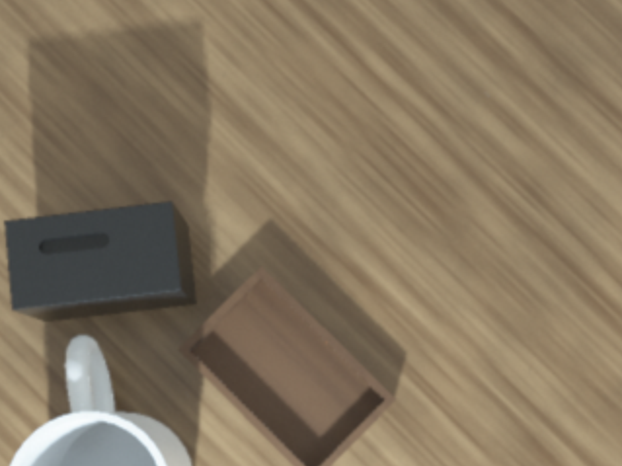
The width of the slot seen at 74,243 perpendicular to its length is 0.7 centimetres.
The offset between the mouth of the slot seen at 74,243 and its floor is 0.4 centimetres.
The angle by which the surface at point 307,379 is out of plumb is 90°.
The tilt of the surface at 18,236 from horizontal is 0°.
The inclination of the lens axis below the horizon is 80°.
